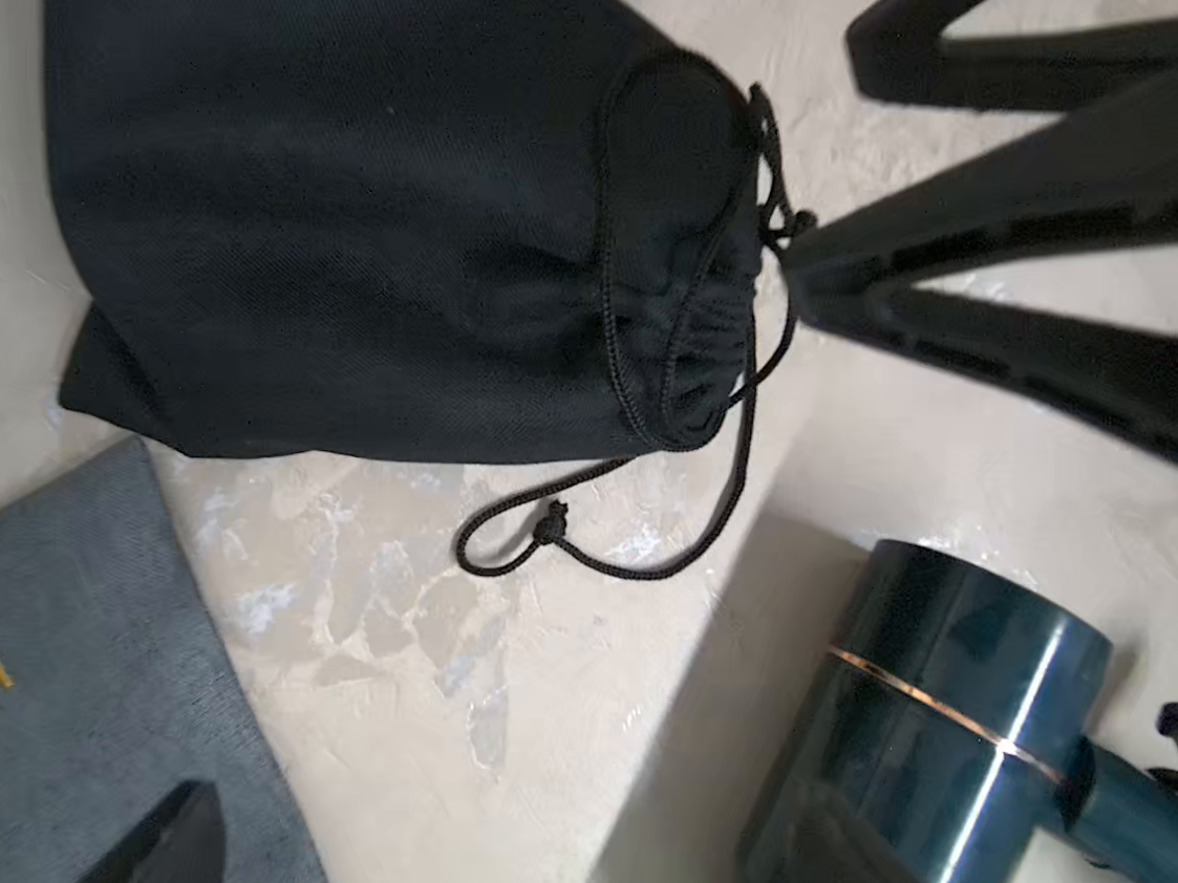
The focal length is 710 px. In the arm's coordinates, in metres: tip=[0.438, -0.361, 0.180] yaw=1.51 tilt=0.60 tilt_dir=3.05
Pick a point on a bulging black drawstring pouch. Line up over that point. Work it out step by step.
Bulging black drawstring pouch: at (365, 173)
Where the gripper would land: (501, 638)
Offset right in the picture ≈ -0.035 m
Offset up in the picture ≈ 0.122 m
Picture right, in the arm's axes = (cos(yaw), sin(yaw)) = (cos(1.51), sin(1.51)) = (0.061, 0.998)
Picture up, in the arm's axes = (-sin(yaw), cos(yaw)) = (-0.998, 0.061)
Move = offset right × picture right + offset up × picture up = -0.035 × (0.061, 0.998) + 0.122 × (-0.998, 0.061) = (-0.124, -0.027) m
New position = tip + move = (0.438, -0.361) + (-0.124, -0.027) = (0.314, -0.388) m
Length of the move = √((-0.124)² + (-0.027)²) = 0.127 m
Lined up before moving (within 0.02 m)? 0.127 ≥ 0.02, so no
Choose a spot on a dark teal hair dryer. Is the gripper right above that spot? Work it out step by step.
Dark teal hair dryer: at (952, 771)
Where the gripper would land: (501, 638)
Offset right in the picture ≈ 0.124 m
Offset up in the picture ≈ -0.027 m
Picture right, in the arm's axes = (cos(yaw), sin(yaw)) = (cos(1.51), sin(1.51)) = (0.061, 0.998)
Picture up, in the arm's axes = (-sin(yaw), cos(yaw)) = (-0.998, 0.061)
Move = offset right × picture right + offset up × picture up = 0.124 × (0.061, 0.998) + (-0.027) × (-0.998, 0.061) = (0.035, 0.122) m
New position = tip + move = (0.438, -0.361) + (0.035, 0.122) = (0.473, -0.239) m
Length of the move = √(0.035² + 0.122²) = 0.127 m
Lined up (within 0.02 m)? 0.127 ≥ 0.02, so no
